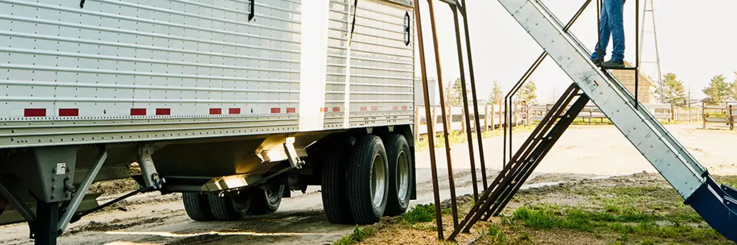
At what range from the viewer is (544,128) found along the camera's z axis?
8941 millimetres

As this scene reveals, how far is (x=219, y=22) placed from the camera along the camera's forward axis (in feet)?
26.6

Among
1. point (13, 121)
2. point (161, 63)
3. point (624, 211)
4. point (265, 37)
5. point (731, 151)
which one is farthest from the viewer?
point (731, 151)

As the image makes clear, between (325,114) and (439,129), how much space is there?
69.0 ft

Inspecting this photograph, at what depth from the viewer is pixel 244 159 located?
368 inches

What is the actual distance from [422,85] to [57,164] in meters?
3.55

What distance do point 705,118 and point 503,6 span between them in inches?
1331

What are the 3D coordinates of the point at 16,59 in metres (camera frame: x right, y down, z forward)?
(-2.34, -0.43, 5.98)

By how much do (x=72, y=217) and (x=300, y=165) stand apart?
11.4 ft

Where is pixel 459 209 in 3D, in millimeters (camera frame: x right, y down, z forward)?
(1307, 1235, 12405)

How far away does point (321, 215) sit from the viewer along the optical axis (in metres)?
12.1

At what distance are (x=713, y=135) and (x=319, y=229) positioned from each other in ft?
88.2

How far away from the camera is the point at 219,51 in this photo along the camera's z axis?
8170mm

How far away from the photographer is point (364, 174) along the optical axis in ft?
35.7

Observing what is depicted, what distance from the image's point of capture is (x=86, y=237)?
32.7 ft

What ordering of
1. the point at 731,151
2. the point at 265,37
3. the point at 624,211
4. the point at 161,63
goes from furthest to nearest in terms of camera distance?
the point at 731,151 > the point at 624,211 > the point at 265,37 > the point at 161,63

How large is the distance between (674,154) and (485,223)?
2886mm

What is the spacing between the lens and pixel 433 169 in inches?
324

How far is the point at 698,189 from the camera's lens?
769 centimetres

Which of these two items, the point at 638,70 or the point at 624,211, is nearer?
the point at 638,70

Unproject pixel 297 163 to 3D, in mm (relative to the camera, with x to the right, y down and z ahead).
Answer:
(-805, 469, 10152)

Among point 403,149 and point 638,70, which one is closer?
point 638,70
